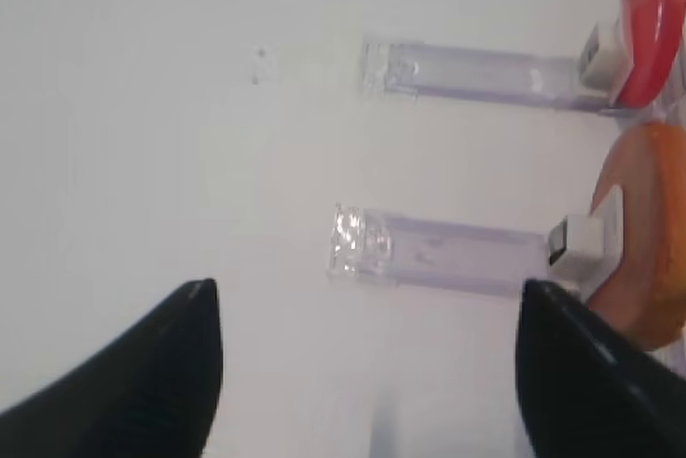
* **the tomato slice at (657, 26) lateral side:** right
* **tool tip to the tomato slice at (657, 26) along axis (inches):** 8
